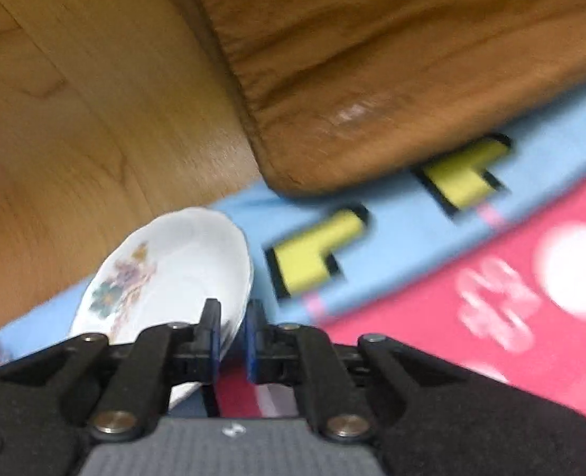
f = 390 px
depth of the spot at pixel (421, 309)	14.6 cm
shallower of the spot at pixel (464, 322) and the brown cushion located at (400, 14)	the spot at pixel (464, 322)
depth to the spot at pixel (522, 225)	14.6 cm
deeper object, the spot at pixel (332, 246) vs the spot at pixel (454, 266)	the spot at pixel (332, 246)
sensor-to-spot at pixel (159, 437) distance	5.2 cm
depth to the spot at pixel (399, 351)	8.6 cm
